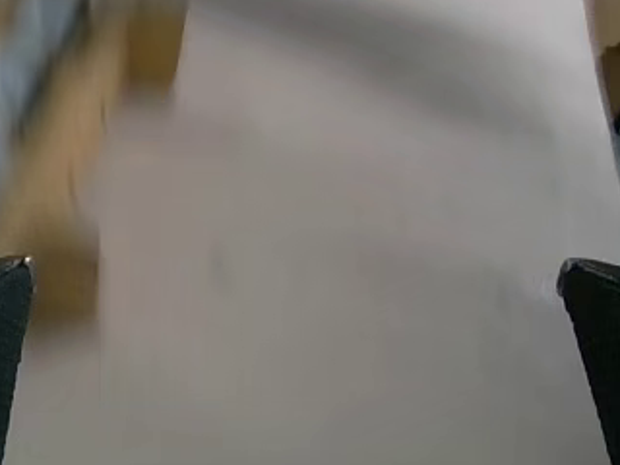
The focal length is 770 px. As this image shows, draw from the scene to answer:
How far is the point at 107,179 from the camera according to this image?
30.6 cm

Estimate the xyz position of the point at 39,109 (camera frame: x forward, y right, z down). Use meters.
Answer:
(0.272, -0.099, -0.045)

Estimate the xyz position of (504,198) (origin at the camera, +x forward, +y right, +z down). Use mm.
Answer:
(353, 86, -15)

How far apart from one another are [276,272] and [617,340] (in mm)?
205

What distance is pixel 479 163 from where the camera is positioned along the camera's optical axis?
1.200ft

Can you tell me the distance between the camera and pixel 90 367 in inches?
9.73

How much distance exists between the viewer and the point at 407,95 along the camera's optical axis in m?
0.386

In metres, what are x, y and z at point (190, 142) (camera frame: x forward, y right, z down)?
(0.330, -0.052, -0.039)

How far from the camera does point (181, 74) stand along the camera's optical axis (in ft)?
1.169

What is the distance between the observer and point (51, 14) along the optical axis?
0.987 feet

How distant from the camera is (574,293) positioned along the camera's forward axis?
106 mm

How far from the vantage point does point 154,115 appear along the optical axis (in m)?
0.336

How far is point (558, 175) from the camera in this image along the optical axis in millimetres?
375
